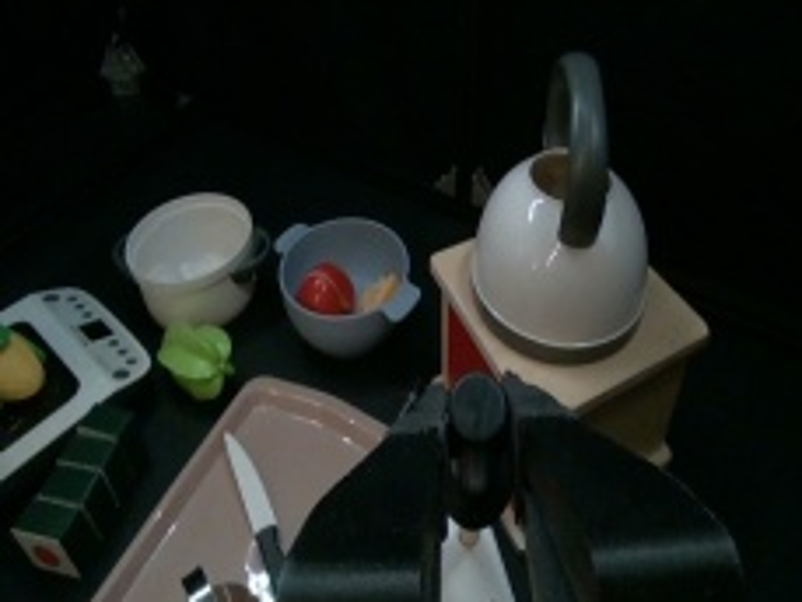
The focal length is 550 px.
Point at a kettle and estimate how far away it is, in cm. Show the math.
Location: (558, 271)
Endpoints: (477, 235), (628, 191)
Apparent size = √((628 − 477)² + (235 − 191)²) = 157 px
Actual size ≈ 10.2 cm
Distance from the camera = focal length × actual size ÷ apparent size = 550 × 10.2 ÷ 157 = 35.7 cm
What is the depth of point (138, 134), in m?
0.767
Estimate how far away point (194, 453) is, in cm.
43.9
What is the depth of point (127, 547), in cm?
40.3
